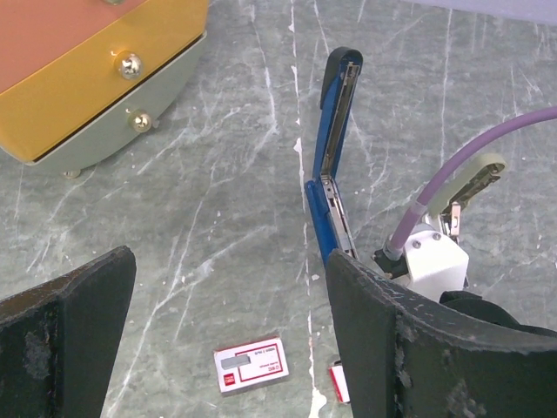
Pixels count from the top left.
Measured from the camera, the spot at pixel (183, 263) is 0.393 m away.
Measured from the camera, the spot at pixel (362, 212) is 0.469 m away.
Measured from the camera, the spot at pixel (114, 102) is 0.333 m away.
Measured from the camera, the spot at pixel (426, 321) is 0.080 m away.
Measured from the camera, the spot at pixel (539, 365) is 0.048 m away.
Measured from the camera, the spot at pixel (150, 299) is 0.372 m away.
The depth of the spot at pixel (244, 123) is 0.471 m.
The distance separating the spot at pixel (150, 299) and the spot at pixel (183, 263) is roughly 0.049 m.
